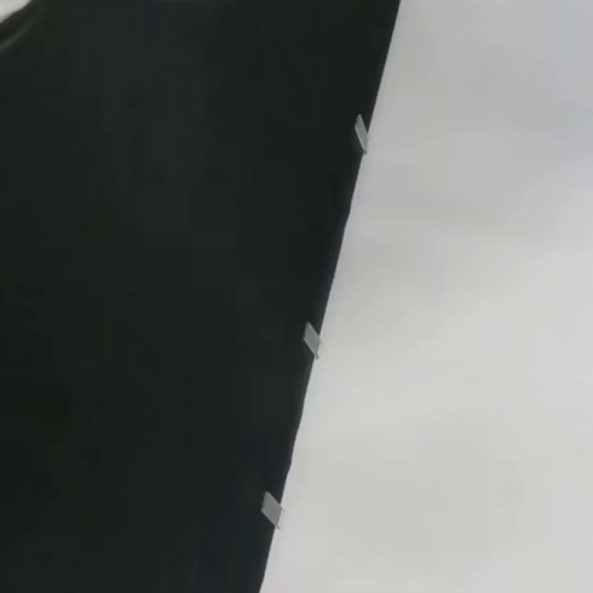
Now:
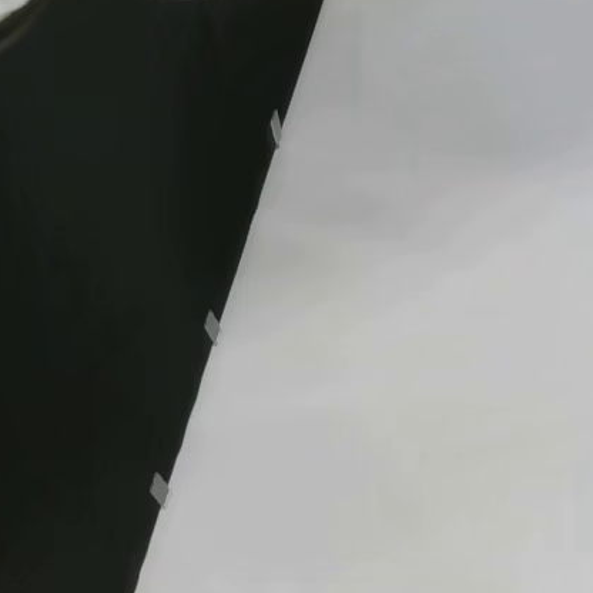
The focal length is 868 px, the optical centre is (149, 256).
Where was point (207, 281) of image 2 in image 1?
[302, 293]
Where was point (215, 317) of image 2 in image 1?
[315, 329]
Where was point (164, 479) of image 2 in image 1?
[276, 498]
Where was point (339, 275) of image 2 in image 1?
[441, 276]
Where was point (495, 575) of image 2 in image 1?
out of view
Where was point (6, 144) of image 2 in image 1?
[83, 164]
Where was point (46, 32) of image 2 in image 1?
[114, 52]
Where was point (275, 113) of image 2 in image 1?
[359, 118]
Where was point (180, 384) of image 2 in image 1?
[283, 399]
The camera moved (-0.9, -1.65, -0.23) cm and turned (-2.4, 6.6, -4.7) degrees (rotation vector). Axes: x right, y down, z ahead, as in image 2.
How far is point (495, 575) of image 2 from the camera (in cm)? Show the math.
In image 1: out of view, so can't triangulate
Depth by eye ≈ 63.7 cm
